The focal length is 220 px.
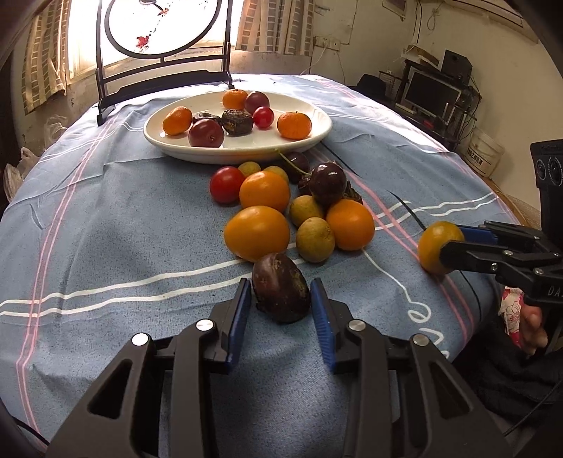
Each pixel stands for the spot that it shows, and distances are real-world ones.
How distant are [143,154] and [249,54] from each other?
1158 millimetres

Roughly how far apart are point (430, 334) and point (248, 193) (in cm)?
15.7

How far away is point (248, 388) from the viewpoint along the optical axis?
0.247 ft

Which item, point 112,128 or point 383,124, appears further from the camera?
point 383,124

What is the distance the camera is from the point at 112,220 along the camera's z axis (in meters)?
0.144

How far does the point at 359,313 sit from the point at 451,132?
1570 mm

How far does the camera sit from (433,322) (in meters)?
0.106

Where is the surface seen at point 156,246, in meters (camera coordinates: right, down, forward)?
(-0.089, 0.011, 0.139)

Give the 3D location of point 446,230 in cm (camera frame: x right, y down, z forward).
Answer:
(11.1, 0.0, 11.2)

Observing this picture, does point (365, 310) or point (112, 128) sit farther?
point (112, 128)

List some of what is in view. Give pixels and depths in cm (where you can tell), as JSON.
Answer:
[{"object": "blue striped tablecloth", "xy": [105, 218], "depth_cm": 14.4}, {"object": "white oval ceramic plate", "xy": [310, 139], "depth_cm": 20.4}, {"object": "black-framed round screen", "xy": [165, 31]}]

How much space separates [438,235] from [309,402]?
0.124 meters

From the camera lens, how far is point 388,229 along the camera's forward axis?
0.175 meters

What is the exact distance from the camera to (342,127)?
0.995 ft

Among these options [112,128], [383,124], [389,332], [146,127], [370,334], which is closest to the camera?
[370,334]

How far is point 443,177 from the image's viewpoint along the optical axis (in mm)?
267

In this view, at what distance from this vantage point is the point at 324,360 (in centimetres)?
7.8

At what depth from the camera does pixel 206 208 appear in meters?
0.171
